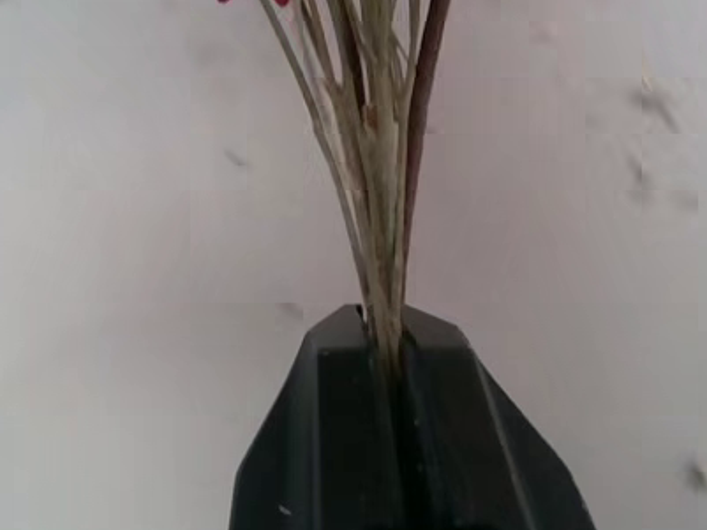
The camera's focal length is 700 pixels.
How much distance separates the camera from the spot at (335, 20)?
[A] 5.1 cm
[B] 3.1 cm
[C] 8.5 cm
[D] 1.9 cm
C
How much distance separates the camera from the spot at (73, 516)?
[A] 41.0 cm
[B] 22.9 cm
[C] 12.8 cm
C
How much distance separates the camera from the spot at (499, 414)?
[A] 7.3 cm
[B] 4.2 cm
A
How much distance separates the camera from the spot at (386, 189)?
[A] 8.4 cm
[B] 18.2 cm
A
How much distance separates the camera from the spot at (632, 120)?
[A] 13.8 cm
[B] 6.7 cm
A
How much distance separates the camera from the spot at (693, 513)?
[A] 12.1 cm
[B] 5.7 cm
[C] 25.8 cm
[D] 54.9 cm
A
